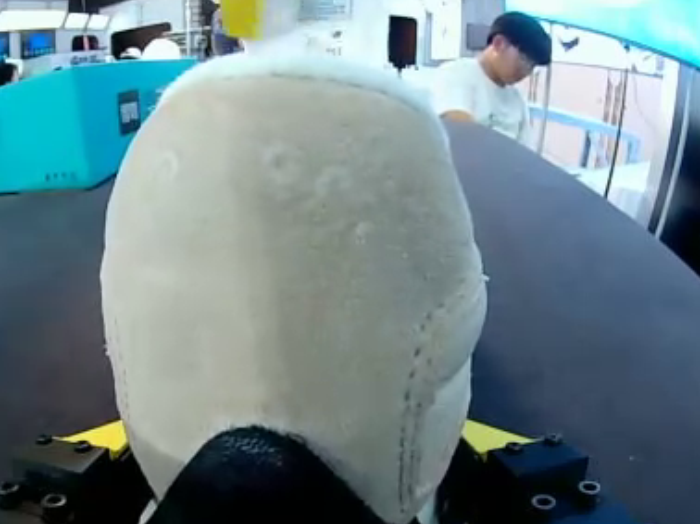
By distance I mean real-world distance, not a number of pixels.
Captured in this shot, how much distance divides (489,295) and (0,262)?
1.154ft

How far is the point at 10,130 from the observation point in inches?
12.17

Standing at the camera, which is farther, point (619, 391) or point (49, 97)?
point (49, 97)

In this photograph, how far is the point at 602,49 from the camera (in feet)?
9.242

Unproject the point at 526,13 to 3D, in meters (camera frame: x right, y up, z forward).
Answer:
(0.733, 0.972, 1.212)

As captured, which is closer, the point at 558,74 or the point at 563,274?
the point at 563,274

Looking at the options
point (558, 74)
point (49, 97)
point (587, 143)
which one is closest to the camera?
point (49, 97)

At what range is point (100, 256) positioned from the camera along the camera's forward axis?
234mm

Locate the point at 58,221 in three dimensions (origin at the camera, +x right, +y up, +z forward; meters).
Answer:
(-0.260, 0.039, 0.281)

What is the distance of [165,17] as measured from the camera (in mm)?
4939

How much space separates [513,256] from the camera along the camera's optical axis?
27.8cm

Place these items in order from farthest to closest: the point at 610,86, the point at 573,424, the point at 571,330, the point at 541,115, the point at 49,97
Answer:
the point at 610,86 > the point at 541,115 > the point at 49,97 > the point at 571,330 > the point at 573,424

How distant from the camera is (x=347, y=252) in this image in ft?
0.174

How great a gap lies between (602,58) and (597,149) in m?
1.458

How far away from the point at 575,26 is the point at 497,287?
1561 mm

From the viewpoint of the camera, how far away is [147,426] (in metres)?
0.057

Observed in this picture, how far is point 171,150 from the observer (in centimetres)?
5.1

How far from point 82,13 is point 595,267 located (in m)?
7.713

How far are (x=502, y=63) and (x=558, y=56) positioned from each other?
321.5cm

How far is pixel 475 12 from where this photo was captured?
482.9cm

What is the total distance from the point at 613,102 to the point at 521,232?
3711 mm

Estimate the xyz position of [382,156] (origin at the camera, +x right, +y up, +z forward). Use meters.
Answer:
(0.005, 0.015, 0.053)

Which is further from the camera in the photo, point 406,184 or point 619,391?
point 619,391
